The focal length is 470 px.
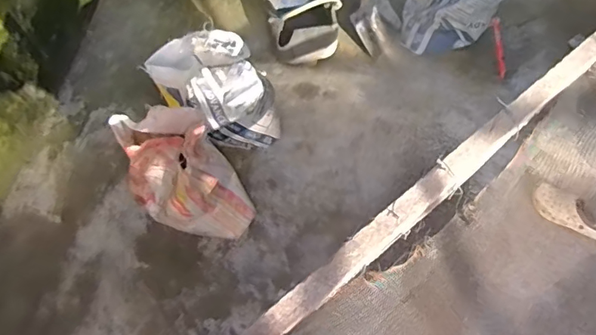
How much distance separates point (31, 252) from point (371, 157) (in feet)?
3.766

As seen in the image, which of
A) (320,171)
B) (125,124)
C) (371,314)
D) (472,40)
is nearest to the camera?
(371,314)

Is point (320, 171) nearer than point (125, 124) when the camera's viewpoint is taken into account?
No

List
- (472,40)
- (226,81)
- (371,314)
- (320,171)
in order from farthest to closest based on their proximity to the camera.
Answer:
(472,40) → (320,171) → (226,81) → (371,314)

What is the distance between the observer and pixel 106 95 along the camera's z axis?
1931 mm

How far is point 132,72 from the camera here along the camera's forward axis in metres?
2.023

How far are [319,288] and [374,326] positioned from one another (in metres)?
0.114

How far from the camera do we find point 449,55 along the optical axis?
6.419 ft

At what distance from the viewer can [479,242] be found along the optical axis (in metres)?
1.534

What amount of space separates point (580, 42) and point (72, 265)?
5.150 feet

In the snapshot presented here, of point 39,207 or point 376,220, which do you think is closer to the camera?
point 376,220

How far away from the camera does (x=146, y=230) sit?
5.459 feet

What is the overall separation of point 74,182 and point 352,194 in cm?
96.4

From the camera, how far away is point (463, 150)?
79.3cm

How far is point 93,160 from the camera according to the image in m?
1.766

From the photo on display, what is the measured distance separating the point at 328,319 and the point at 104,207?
1156mm

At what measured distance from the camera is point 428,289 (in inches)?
30.90

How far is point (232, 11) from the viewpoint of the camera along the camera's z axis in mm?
2165

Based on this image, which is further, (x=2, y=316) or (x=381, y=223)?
(x=2, y=316)

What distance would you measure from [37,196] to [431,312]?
4.851 ft

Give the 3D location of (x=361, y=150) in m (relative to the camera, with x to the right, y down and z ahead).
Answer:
(0.243, -0.064, 1.719)

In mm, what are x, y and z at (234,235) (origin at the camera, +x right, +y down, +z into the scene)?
(-195, 221, 1587)

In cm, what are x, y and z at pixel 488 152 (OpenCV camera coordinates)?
(34.7, -2.8, 81.0)
